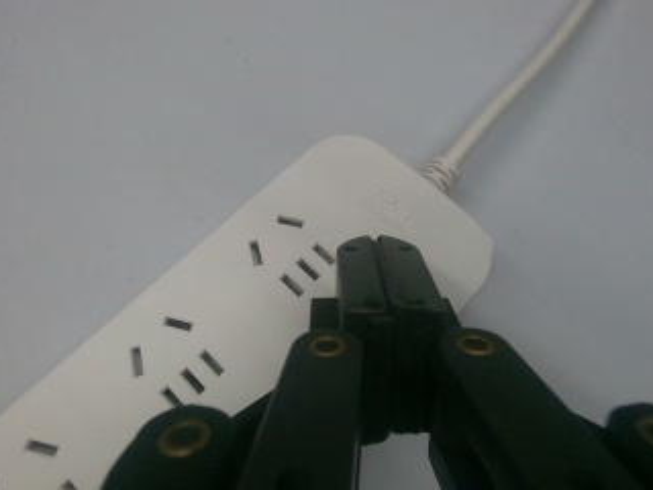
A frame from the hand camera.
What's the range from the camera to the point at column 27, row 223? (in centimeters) 16cm
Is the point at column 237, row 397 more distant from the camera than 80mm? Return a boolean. True
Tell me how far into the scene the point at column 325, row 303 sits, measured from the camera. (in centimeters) 9cm
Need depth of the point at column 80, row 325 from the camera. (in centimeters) 15cm
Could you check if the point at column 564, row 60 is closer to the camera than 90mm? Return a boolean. False
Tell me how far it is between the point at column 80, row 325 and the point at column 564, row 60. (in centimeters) 23cm
